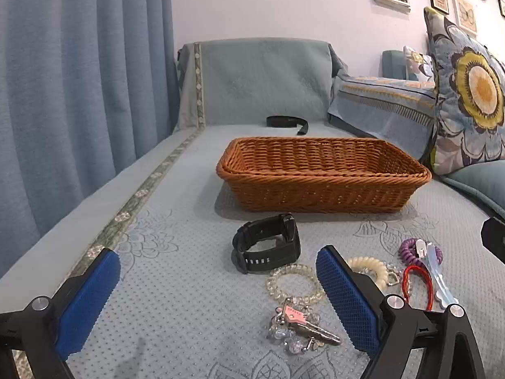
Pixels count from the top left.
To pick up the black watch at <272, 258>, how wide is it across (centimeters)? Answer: About 6.1 centimeters
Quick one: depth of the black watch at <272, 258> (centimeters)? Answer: About 21.5 centimeters
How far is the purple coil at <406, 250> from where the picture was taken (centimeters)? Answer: About 19.9 centimeters
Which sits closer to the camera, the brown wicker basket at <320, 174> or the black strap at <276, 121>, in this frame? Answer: The brown wicker basket
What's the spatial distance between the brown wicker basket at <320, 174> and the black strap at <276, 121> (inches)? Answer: About 33.5 inches
